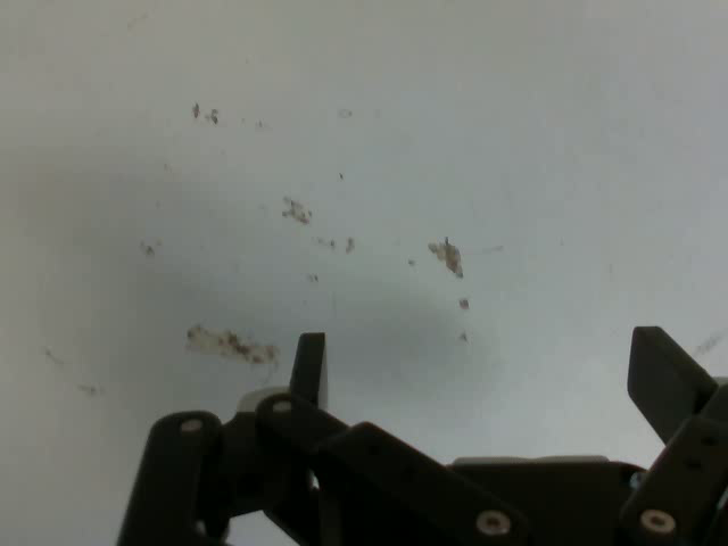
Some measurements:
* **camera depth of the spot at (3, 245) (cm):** 25.2
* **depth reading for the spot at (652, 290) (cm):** 24.6
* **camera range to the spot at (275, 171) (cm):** 25.3
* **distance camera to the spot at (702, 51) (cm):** 25.5
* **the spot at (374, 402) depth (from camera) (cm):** 24.3
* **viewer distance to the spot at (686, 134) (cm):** 25.2
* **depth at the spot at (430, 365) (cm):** 24.4
